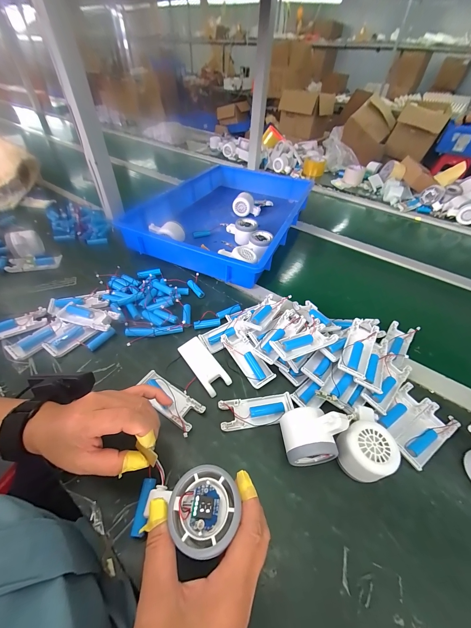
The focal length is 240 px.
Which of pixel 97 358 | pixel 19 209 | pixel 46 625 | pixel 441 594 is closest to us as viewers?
pixel 46 625

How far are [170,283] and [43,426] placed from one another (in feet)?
1.072

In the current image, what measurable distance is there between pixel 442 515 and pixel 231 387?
289 millimetres

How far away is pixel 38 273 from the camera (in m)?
0.539

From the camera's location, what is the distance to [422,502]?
0.284m

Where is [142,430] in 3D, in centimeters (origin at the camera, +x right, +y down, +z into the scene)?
(-9.1, 11.3, 23.3)

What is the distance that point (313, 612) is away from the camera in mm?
225

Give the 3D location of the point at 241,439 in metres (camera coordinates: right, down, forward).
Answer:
(0.008, 0.169, 0.324)

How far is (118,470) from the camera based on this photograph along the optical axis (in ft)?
0.771

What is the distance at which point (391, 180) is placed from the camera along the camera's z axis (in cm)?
87.5

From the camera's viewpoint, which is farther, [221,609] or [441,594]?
[441,594]

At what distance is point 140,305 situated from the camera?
0.472 meters

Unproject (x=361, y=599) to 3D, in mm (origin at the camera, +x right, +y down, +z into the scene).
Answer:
(121, 274, 231)

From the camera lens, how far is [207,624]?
0.151m

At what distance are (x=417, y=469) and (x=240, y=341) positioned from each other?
0.288 m

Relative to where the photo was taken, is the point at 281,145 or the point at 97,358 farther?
the point at 281,145

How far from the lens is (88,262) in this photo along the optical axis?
0.570 metres

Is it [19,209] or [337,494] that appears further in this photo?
[19,209]

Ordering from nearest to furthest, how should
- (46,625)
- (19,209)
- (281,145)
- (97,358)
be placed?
(46,625), (97,358), (19,209), (281,145)

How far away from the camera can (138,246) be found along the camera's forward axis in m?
0.562

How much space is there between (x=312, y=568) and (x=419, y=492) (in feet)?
0.524

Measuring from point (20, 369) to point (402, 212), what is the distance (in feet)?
3.610

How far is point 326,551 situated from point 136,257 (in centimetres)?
59.9
